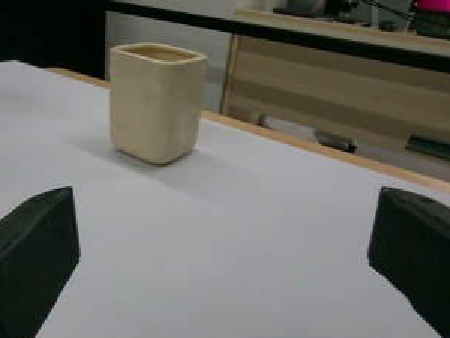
Does the cream square cup seen at [156, 71] fit in 5 cm of space side to side?
no
I'd like the distance from the camera to the cream square cup seen at [156, 71].
That's 28.7 cm.
